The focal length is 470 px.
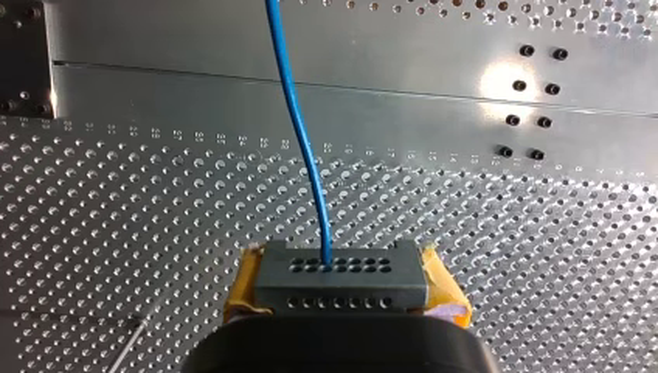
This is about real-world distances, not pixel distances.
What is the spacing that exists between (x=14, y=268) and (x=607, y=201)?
59.3 centimetres

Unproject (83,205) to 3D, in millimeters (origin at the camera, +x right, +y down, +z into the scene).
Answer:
(-240, 6, 455)

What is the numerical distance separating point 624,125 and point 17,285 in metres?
0.61

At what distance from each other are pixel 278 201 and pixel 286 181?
22 millimetres

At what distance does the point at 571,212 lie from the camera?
46.1 cm

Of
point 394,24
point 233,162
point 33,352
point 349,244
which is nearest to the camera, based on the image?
point 394,24

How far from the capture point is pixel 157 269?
1.562ft

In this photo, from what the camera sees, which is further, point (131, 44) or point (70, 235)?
point (70, 235)

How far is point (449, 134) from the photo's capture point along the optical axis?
17.13 inches

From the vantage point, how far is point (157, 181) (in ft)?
1.47

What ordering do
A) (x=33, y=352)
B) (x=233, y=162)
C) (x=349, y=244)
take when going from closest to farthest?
(x=233, y=162) → (x=349, y=244) → (x=33, y=352)

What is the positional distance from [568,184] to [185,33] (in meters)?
0.38

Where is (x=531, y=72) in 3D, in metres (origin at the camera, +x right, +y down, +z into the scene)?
(0.179, -0.113, 0.418)

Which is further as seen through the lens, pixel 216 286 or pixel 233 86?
pixel 216 286

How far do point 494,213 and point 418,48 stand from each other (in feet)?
0.57

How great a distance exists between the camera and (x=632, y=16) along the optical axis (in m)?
0.40

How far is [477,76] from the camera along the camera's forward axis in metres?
0.42

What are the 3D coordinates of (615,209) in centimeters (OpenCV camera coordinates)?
(27.8, 0.9, 45.9)

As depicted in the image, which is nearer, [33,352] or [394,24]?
[394,24]

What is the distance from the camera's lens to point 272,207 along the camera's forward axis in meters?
0.46

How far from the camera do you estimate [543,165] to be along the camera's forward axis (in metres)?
0.45

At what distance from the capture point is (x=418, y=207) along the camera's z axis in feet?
1.50

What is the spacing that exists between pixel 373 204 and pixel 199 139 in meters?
0.18
